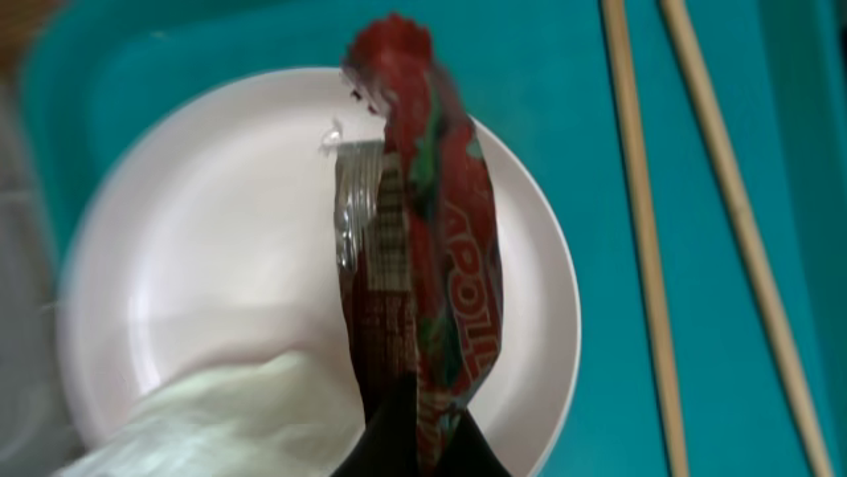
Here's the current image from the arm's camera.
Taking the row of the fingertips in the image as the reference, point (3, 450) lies below it.
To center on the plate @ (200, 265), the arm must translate left.
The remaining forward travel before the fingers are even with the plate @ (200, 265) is 7.2 centimeters.
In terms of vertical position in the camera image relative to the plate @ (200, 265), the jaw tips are further down.
